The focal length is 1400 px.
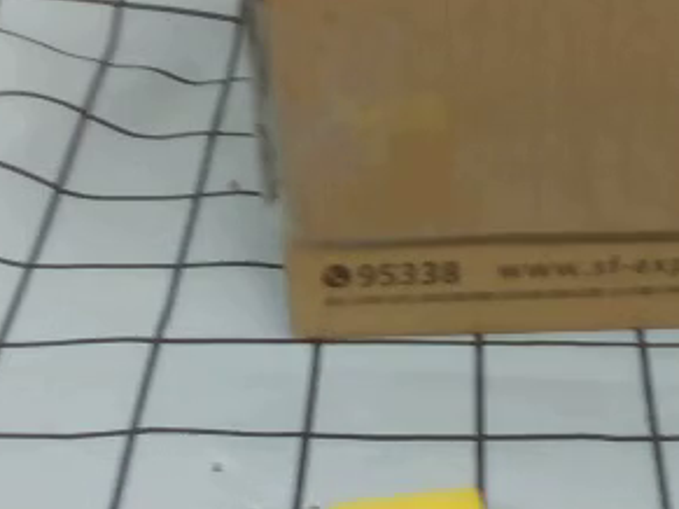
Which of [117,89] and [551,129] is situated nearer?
[551,129]

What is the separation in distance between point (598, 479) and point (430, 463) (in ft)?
0.15

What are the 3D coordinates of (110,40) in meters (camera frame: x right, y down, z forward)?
(-0.093, -0.087, 0.592)

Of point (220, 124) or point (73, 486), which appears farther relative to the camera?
point (220, 124)

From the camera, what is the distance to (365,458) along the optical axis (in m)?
0.39

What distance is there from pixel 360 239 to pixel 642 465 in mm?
103

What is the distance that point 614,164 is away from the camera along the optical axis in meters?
0.39

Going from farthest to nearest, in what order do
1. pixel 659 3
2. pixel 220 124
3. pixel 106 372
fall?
pixel 220 124 > pixel 106 372 > pixel 659 3

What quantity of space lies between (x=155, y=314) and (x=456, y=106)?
129 millimetres

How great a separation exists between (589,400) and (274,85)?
12.9 cm

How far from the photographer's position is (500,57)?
37.0 cm

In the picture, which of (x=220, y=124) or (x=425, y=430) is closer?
(x=425, y=430)

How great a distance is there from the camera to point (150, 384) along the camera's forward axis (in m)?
0.42

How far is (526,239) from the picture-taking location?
1.345ft

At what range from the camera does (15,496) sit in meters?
0.39

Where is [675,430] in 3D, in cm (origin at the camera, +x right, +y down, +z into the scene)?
(9.6, 5.0, 39.6)

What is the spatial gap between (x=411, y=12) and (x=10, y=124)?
0.23 m

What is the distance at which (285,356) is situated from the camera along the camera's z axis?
433 mm

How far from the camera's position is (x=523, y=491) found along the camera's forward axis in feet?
1.25

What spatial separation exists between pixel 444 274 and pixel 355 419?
0.168 ft

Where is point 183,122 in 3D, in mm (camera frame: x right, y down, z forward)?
(-59, -50, 543)

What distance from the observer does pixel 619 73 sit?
373 millimetres

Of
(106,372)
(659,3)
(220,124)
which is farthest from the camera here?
(220,124)
